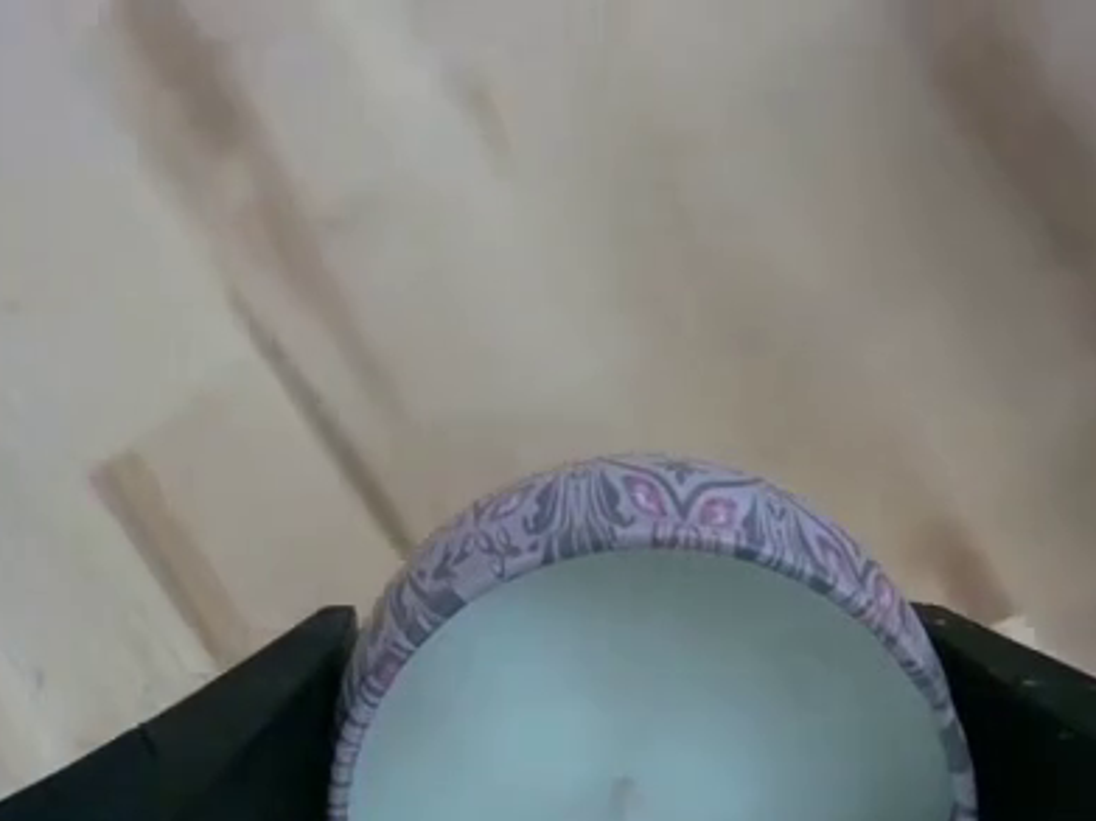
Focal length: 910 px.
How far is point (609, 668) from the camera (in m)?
0.08
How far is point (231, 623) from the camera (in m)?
0.17
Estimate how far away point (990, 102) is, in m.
0.14
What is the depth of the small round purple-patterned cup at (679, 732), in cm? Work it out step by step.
Actual size ≈ 5.6 cm
Endpoints: (340, 732), (962, 732)
Size in the image = 962 − 340 = 622 px
Distance from the camera = focal length × actual size ÷ size in the image = 910 × 5.6 ÷ 622 = 8.2 cm
